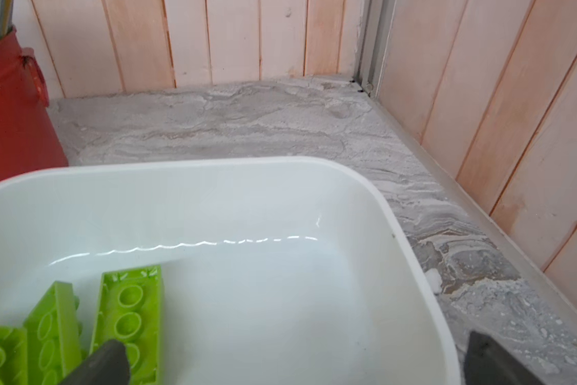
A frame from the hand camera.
[request] I'm aiming for the lime green lego seen at (128, 311): left or right from here?
Options: right | left
[reply] left
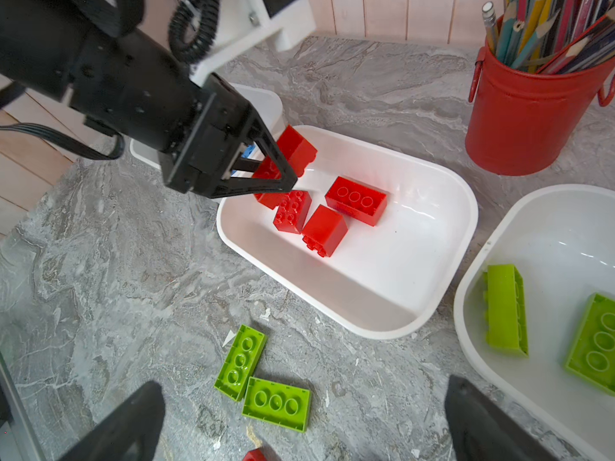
[request] I'm aiming for the lime green lego seen at (604, 344): left or right from here?
Options: left | right
[reply] right
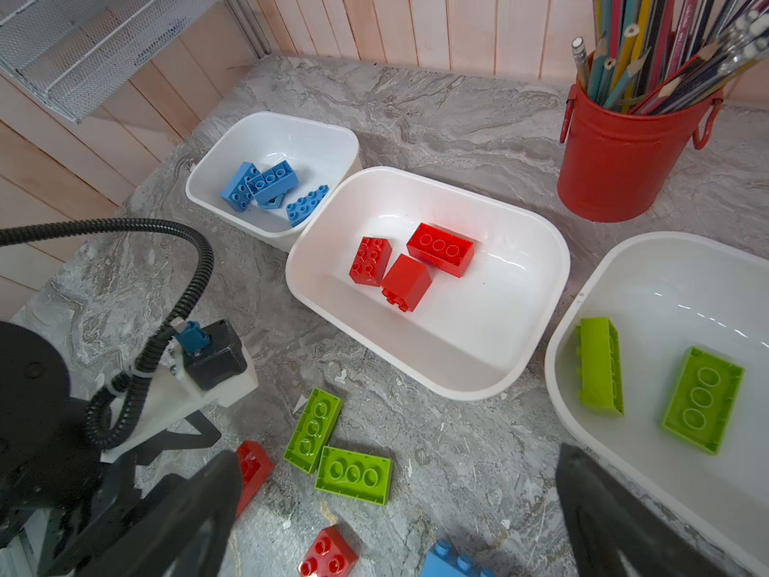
[request] I'm aiming for the lime green lego seen at (702, 399): left or right from here?
Options: right | left
[reply] right
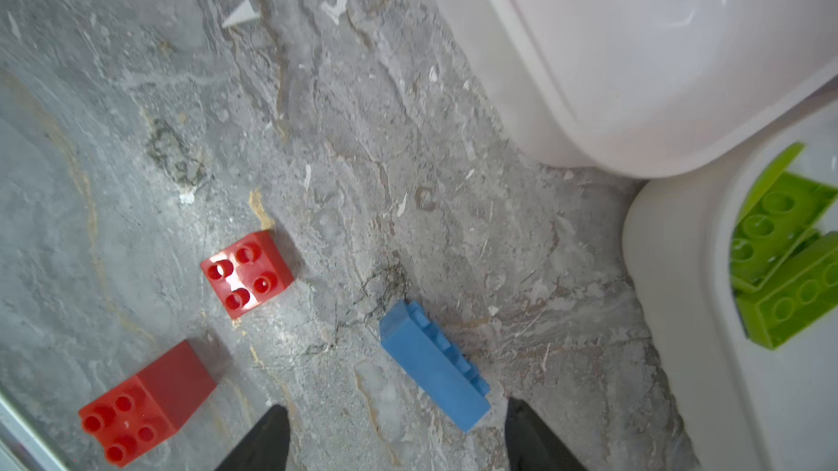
[request] I'm aiming for the lime green lego seen at (764, 227): left or right from here?
Options: left | right
[reply] right
